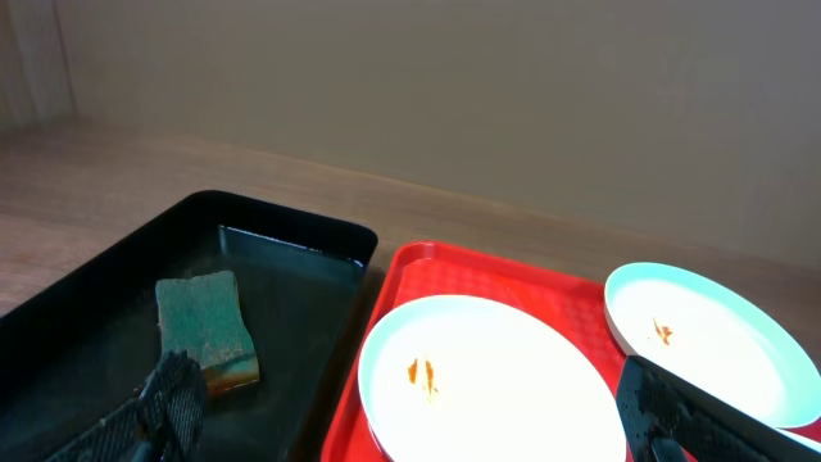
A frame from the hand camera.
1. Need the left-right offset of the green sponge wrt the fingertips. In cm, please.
Close to 13.6 cm left.
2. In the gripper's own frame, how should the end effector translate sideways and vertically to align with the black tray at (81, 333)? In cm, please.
Go 22.5 cm left and 11.4 cm down.
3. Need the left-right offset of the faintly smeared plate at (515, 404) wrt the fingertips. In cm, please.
Close to 7.5 cm right.
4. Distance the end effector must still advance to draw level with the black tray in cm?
I'd say 15.1 cm.
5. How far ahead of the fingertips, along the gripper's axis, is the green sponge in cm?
14.4 cm or so.
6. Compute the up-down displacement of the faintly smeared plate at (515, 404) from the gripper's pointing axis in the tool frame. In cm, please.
Moving 17.3 cm down aligns it.
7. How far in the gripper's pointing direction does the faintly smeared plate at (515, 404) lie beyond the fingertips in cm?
Something like 14.5 cm.
